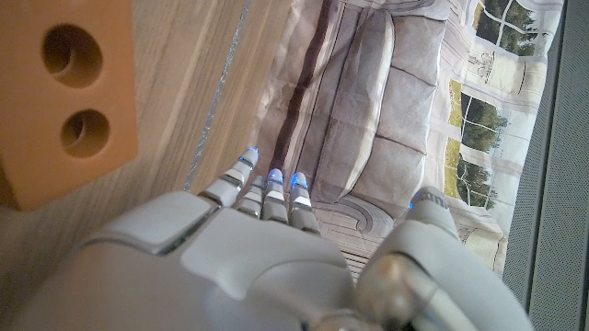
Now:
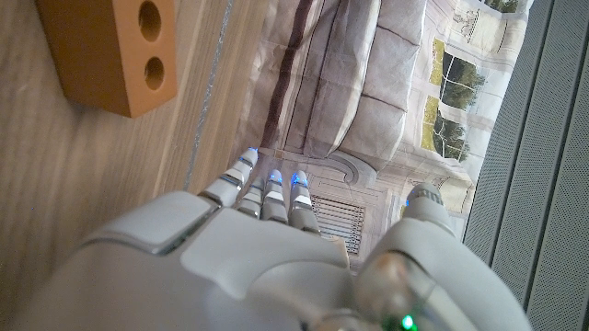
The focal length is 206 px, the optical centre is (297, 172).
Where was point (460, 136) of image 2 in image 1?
[485, 181]
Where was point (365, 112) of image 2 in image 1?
[380, 154]
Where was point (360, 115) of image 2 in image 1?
[374, 157]
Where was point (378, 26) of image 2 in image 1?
[392, 66]
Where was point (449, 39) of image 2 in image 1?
[465, 79]
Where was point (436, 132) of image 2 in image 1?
[459, 177]
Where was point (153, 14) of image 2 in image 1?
[89, 47]
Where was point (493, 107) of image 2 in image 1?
[520, 150]
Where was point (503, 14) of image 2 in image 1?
[520, 57]
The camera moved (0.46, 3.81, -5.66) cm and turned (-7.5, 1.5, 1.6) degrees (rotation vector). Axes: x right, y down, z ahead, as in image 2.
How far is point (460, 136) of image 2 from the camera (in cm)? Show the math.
Same point in image 1: (485, 181)
Lens distortion: small
Corrected for the turn = (485, 181) rotated by (7.5, -1.5, -1.6) degrees = (476, 149)
Disparity in x = 476 - 460 = 16 px
Pixels from centre = 476 - 297 = 179 px
Depth = (focal length * move right - pixels from centre * move ahead) / disparity = (206 * 0.46 - 179 * (-5.66)) / 16 = (94.76 - (-1013.14)) / 16 = 1107.9 / 16 = 69.2 cm
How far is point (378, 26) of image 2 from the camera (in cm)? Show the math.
Same point in image 1: (392, 66)
Lens distortion: small, but non-square pixels can throw off triangulation
Depth ≈ 56.8 cm
